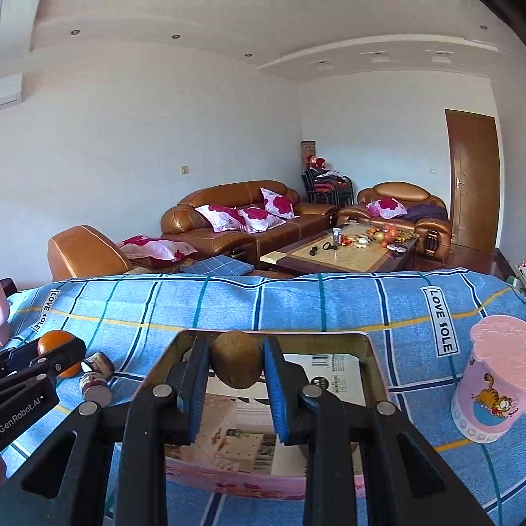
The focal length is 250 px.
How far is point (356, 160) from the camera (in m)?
3.35
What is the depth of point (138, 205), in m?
2.31
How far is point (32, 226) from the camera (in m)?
1.63
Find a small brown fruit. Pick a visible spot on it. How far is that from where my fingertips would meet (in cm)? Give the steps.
Where the fingertips would meet: pixel (235, 347), depth ≈ 12.9 cm
Small brown fruit: pixel (236, 355), depth ≈ 11.0 cm
Forward = object depth − fingertip depth = 11.0 − 12.9 = -1.9 cm
Right of the fingertips ≈ 0.0 cm
Down from the fingertips ≈ -0.2 cm
Straight-line distance = √(forward² + right² + down²) = √((-1.9)² + 0.0² + (-0.2)²) = 1.9 cm
